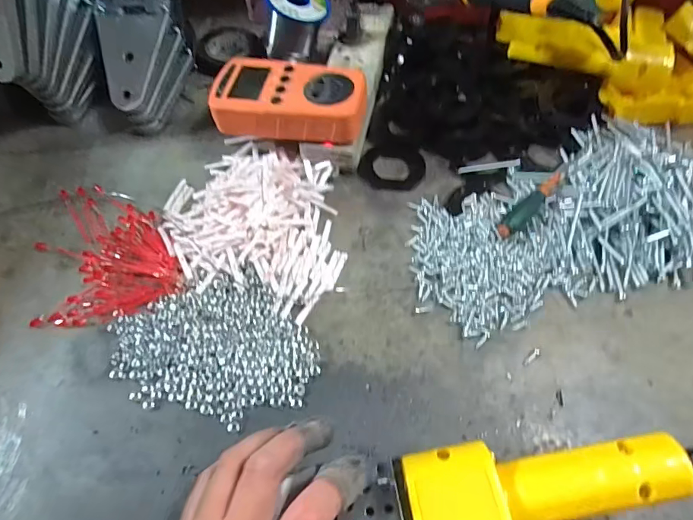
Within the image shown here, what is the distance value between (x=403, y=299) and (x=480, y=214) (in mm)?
103

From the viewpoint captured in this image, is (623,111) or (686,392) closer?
(686,392)

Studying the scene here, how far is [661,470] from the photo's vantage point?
0.748 ft

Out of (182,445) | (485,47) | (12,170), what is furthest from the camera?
(485,47)

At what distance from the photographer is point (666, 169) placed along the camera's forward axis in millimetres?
367

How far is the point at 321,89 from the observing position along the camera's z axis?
368 millimetres

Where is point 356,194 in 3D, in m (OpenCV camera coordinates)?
(0.009, -0.058, 0.396)

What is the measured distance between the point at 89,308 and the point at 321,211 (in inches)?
7.63

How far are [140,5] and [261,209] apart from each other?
23.3 centimetres

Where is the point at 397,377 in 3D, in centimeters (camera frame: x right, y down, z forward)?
(3.5, 8.2, 31.4)

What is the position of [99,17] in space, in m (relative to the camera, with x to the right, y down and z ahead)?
(-0.224, -0.221, 0.407)

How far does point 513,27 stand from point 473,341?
0.337m

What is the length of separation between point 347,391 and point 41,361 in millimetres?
219

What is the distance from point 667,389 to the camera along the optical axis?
1.006 feet

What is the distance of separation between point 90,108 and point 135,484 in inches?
13.79

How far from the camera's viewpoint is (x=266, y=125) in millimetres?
372

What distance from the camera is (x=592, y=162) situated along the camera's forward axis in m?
0.385

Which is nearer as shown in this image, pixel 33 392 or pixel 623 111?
pixel 33 392

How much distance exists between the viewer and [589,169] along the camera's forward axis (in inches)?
15.00

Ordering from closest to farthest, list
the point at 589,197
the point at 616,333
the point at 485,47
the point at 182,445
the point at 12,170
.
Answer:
the point at 182,445 → the point at 616,333 → the point at 589,197 → the point at 12,170 → the point at 485,47

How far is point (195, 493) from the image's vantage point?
23.8 cm

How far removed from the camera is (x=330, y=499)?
20.6 centimetres

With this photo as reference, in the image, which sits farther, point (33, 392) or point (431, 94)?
point (431, 94)
